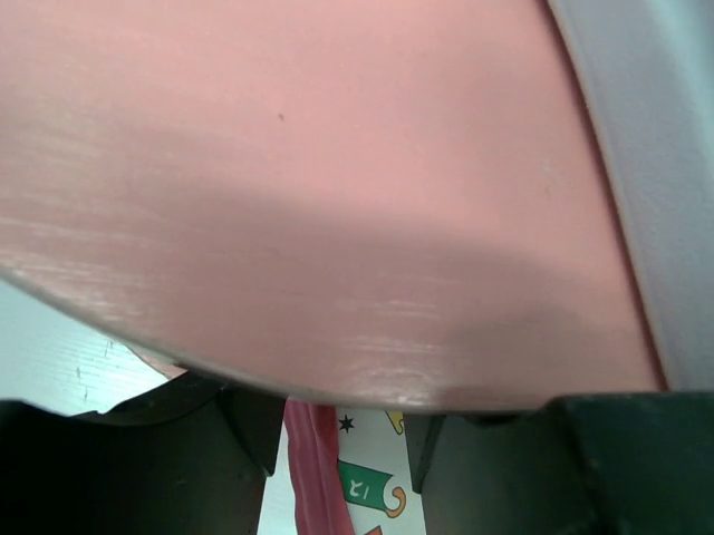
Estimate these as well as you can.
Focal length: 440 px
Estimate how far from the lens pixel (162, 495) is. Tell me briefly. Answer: 3.1 cm.
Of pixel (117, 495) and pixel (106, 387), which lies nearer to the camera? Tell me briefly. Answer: Looks like pixel (117, 495).
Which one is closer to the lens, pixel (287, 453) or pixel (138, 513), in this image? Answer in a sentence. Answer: Pixel (138, 513) is closer.
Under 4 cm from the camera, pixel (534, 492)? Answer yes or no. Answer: Yes.
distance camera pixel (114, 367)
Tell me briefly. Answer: Looks like 34.6 cm.
